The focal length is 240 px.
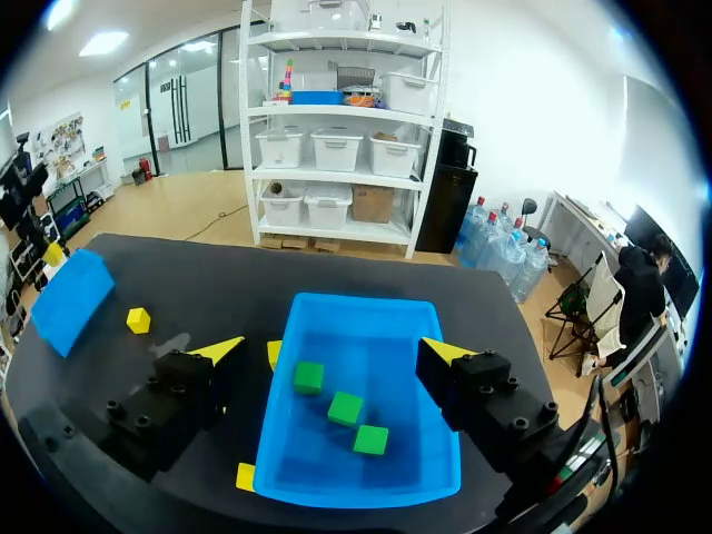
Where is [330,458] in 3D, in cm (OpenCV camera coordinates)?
(-1.1, 20.8, 17.9)

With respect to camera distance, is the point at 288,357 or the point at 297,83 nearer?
the point at 288,357

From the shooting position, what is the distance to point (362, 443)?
172mm

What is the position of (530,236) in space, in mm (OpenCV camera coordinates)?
(1395, -171, 1325)

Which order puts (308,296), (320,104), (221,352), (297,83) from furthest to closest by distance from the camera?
1. (297,83)
2. (320,104)
3. (308,296)
4. (221,352)

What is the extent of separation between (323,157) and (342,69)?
0.61m

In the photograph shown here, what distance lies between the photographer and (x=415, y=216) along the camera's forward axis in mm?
1493

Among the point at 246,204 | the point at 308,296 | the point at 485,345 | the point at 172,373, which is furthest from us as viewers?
the point at 246,204

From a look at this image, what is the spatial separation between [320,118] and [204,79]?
2.35 m

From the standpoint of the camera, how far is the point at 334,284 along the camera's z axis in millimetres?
394

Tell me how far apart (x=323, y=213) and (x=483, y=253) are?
1.10m

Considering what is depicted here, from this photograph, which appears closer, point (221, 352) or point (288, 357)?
point (221, 352)

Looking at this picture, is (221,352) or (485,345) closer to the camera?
(221,352)

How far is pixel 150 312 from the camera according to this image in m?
0.30

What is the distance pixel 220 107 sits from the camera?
95.24 inches

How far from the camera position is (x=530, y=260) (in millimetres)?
1124

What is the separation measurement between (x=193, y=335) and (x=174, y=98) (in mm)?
3894

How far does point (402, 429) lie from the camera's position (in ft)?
0.68

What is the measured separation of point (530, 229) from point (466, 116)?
1.01m

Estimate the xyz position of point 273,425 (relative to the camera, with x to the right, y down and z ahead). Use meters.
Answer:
(-0.058, 0.142, 0.158)

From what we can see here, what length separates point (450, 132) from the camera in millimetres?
1332

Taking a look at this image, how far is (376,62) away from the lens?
3.999 ft

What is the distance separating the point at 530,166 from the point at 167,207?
3.69 meters
